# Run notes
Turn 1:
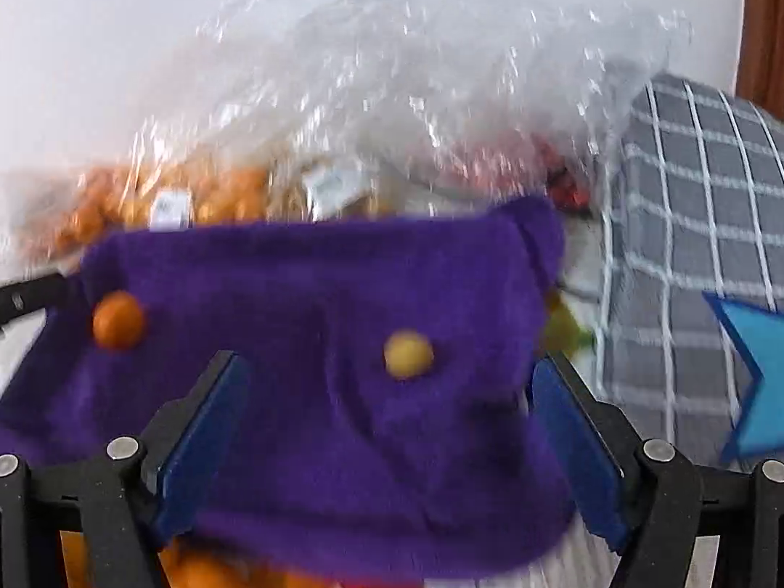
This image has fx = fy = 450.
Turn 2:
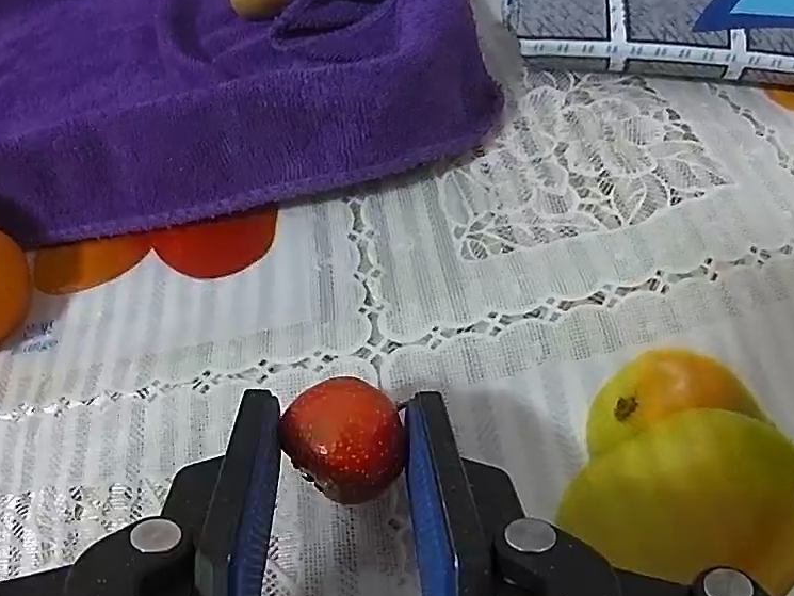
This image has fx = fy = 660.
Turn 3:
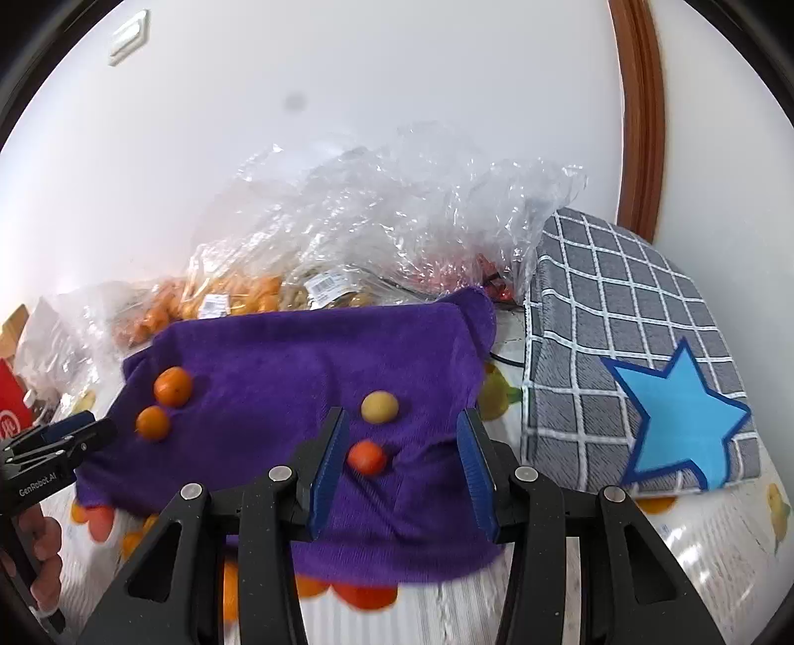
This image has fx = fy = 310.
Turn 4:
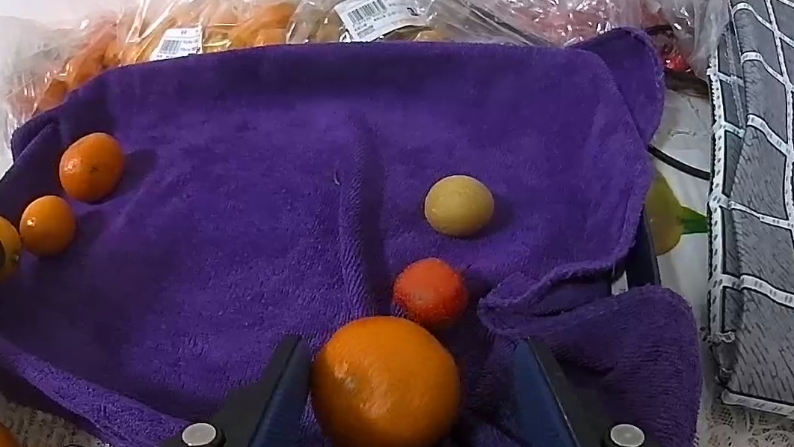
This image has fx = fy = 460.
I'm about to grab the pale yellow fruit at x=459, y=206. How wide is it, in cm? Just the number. 2.5
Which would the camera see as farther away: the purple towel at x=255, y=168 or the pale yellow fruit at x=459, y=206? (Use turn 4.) purple towel
